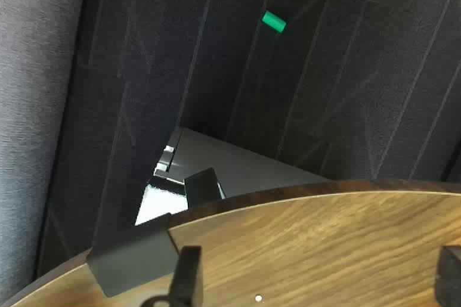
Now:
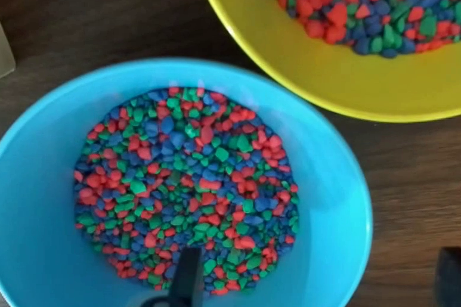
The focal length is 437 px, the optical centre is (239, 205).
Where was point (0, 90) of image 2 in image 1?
out of view
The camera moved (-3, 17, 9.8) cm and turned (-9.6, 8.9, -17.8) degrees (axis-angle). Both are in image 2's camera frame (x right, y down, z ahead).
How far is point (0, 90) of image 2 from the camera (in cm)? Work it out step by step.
Same point in image 1: out of view, so can't triangulate
Depth ≈ 22.5 cm
